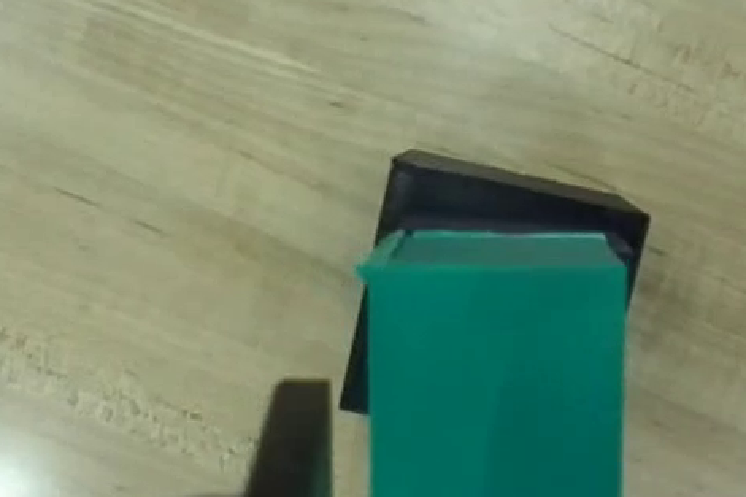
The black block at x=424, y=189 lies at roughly 292 millimetres from the camera.
